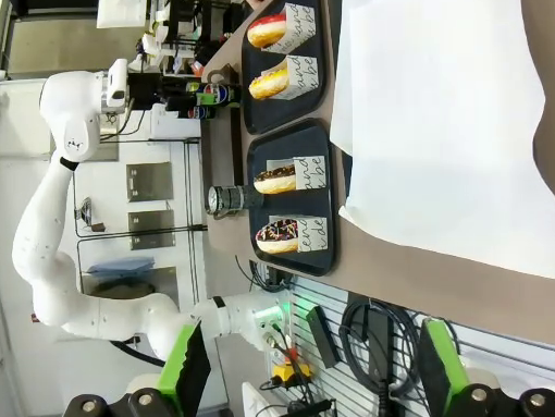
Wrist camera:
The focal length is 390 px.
(1) Please estimate how far the tabletop located at 464,277 lies from pixel 189,86.
Solution: 0.612 meters
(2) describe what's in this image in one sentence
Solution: A sideways view from a gripper camera shows a table with hot-dog-like items in paper wrappers on two dark trays, a large white sheet, and a white robot arm off to the side.
(3) how far away is the tabletop located at 464,277 from the camera in this shot
Solution: 0.395 meters
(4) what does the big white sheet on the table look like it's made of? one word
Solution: Paper
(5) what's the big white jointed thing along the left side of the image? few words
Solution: a robot arm
